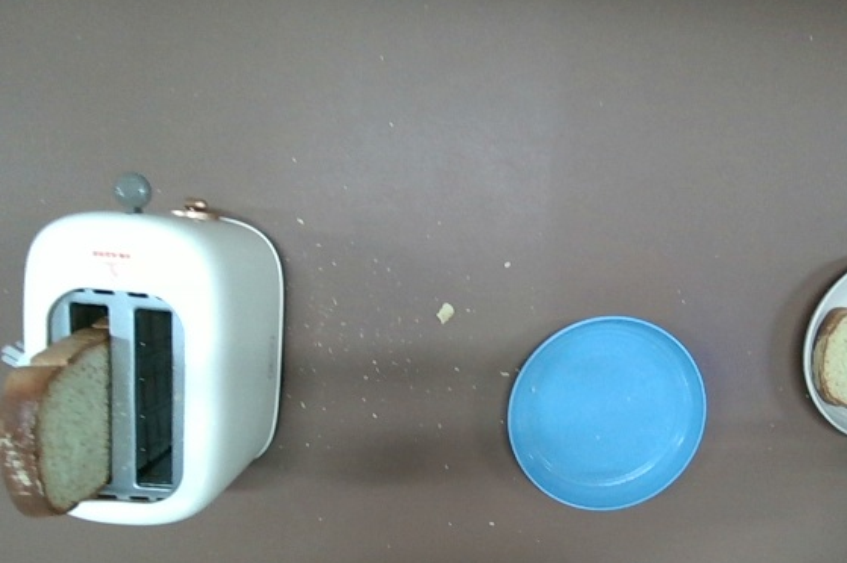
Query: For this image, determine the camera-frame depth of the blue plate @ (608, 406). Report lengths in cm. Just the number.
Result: 59.4
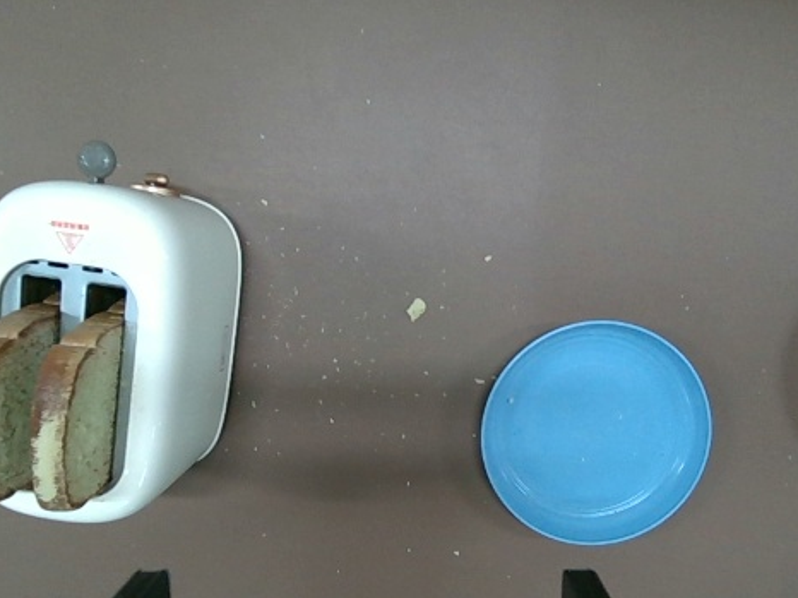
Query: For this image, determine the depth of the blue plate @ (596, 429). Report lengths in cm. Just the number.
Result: 58.7
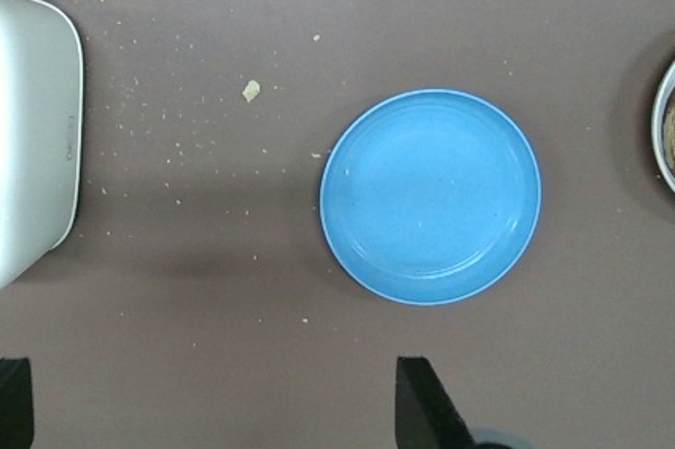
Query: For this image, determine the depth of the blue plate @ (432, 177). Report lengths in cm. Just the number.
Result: 56.8
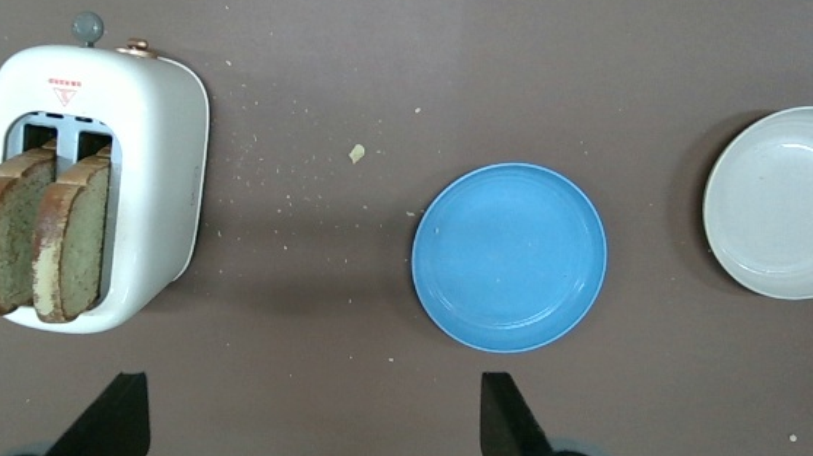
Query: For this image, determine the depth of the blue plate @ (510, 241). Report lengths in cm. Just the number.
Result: 58.8
